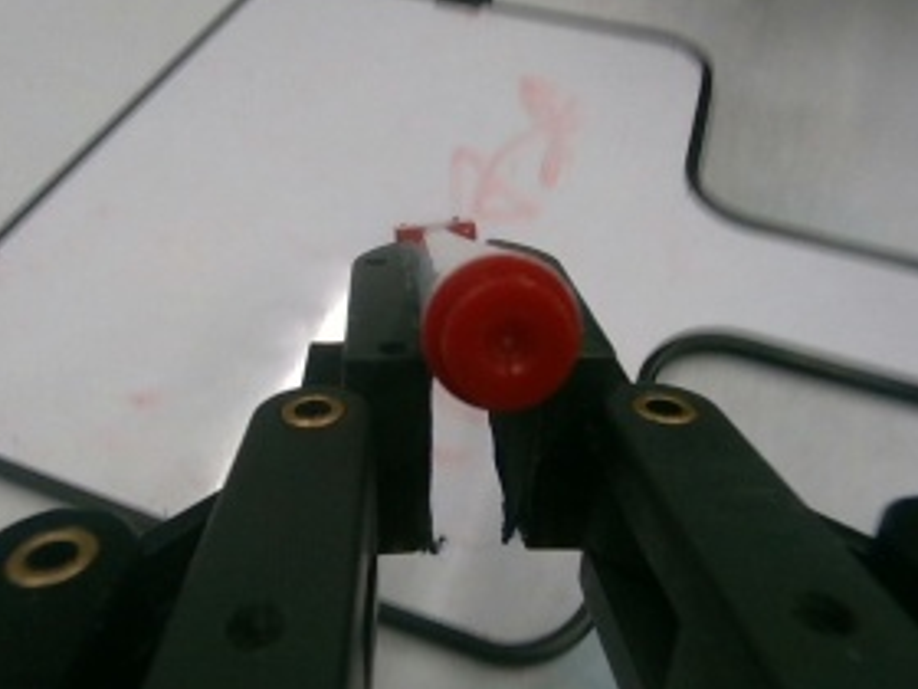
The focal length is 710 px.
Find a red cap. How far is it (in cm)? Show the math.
Location: (503, 319)
Edges: (424, 331), (581, 331)
Span in the image = 581 - 424 = 157 px
True span ≈ 1.7 cm
Depth = focal length · true span / span in the image = 710 · 1.7 / 157 = 7.7 cm
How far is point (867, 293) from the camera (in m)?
0.165
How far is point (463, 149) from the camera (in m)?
0.198
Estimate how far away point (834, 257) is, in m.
0.173
